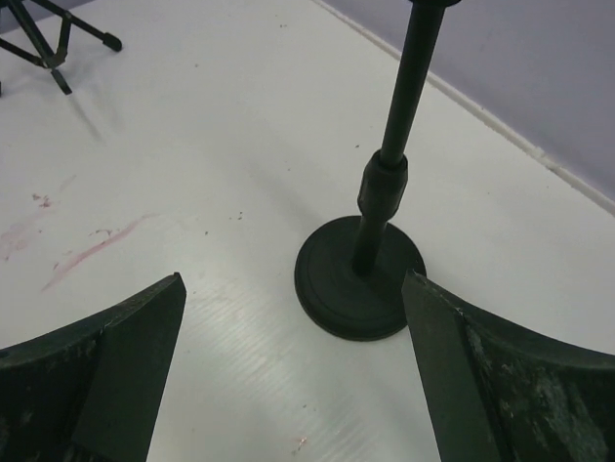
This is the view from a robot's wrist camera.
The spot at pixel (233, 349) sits 0.30 m from the camera.
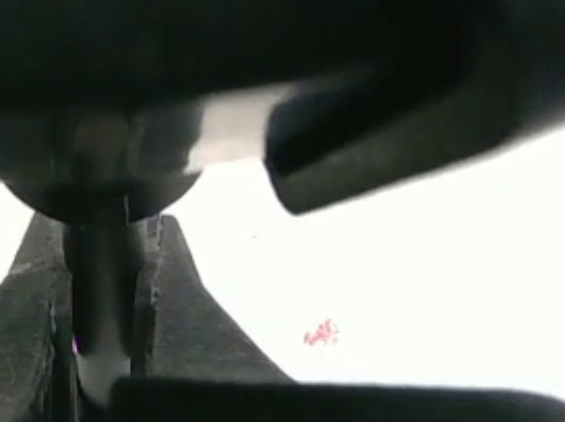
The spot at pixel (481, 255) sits 0.36 m from the camera.
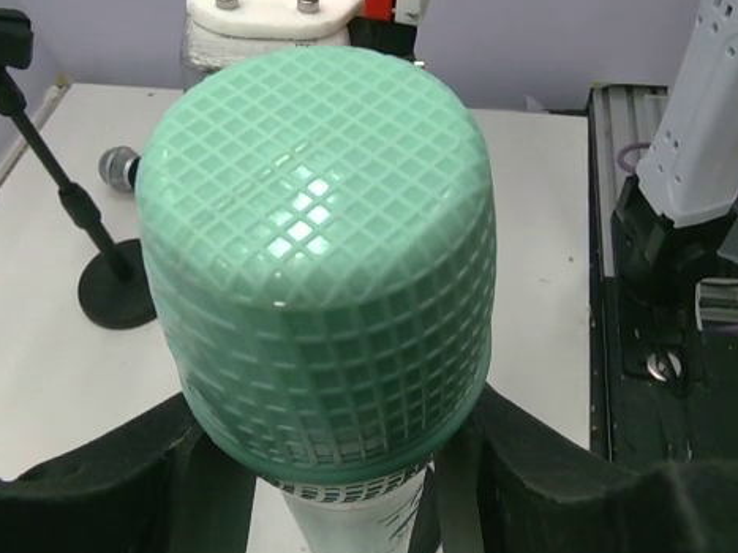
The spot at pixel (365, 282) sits 0.06 m from the camera.
